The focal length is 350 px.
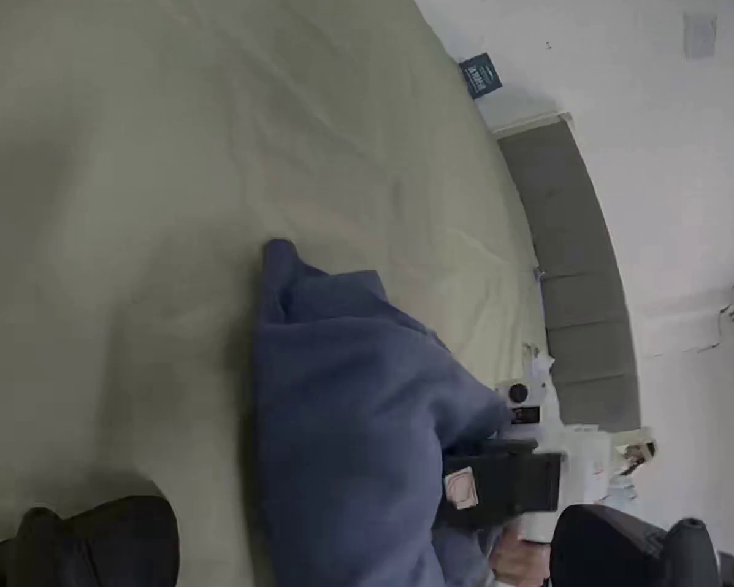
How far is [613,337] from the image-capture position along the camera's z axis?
2.807ft

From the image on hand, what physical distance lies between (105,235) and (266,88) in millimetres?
113

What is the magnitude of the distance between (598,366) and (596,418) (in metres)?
0.151

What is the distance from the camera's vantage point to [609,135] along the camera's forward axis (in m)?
1.238

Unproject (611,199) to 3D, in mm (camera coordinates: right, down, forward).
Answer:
(1406, -598, 1676)

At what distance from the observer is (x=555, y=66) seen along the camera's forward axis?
3.179 ft

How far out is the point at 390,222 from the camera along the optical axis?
23.8cm

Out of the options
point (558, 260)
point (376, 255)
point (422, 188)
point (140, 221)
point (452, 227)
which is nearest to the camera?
point (140, 221)

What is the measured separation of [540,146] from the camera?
1139mm

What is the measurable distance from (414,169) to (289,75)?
0.524 ft

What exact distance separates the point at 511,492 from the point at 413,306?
0.139 metres

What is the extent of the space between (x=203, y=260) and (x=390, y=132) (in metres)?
0.222

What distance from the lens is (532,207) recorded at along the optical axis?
1.086 metres

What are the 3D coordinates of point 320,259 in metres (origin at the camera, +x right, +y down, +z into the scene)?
(-0.022, -0.016, 0.164)

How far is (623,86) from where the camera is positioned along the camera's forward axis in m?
0.975

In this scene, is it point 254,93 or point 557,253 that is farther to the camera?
point 557,253

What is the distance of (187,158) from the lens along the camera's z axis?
0.109 meters

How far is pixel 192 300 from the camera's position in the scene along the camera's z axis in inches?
4.05

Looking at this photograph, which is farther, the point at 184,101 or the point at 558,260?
the point at 558,260

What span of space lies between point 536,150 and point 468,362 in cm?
113.6

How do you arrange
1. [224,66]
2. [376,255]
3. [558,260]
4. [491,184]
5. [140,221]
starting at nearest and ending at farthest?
[140,221] < [224,66] < [376,255] < [491,184] < [558,260]

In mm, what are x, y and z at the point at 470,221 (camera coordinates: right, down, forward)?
(137, -100, 453)

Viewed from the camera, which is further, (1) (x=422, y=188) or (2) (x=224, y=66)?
(1) (x=422, y=188)
